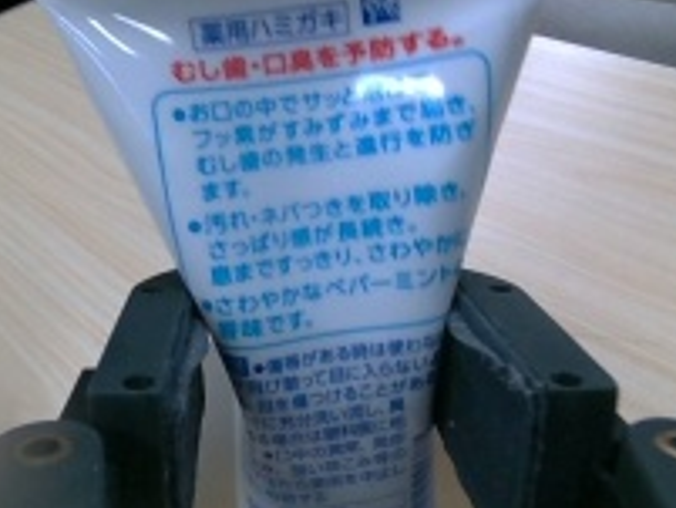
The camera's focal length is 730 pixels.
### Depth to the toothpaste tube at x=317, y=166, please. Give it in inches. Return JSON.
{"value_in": 3.2}

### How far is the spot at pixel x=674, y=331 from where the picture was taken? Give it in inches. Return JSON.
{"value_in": 10.5}

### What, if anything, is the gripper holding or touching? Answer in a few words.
A white toothpaste tube

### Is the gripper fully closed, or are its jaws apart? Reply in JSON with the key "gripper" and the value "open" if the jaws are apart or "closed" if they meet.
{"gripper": "open"}

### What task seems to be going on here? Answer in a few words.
Picking up a toothpaste tube

